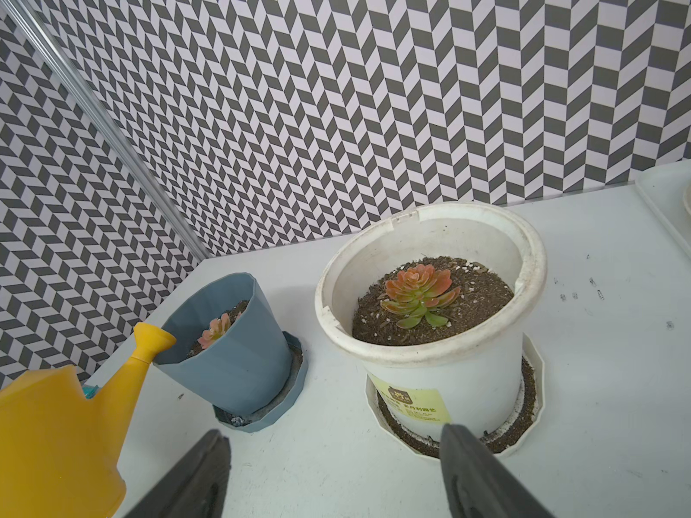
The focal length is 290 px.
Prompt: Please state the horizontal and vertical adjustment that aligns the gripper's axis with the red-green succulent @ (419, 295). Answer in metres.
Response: 0.085 m right, 0.037 m down

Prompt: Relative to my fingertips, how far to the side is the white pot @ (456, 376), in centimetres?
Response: 8.7 cm right

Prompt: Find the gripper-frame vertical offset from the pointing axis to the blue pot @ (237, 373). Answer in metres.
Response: 0.135 m down

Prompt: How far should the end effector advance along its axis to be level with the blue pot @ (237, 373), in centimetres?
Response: roughly 16.0 cm

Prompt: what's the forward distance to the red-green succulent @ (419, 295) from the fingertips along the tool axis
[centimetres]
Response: roughly 14.4 cm

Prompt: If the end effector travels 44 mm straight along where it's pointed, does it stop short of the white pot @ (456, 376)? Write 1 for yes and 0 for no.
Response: 1

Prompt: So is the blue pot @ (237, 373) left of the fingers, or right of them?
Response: left

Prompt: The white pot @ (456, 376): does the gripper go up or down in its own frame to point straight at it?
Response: down

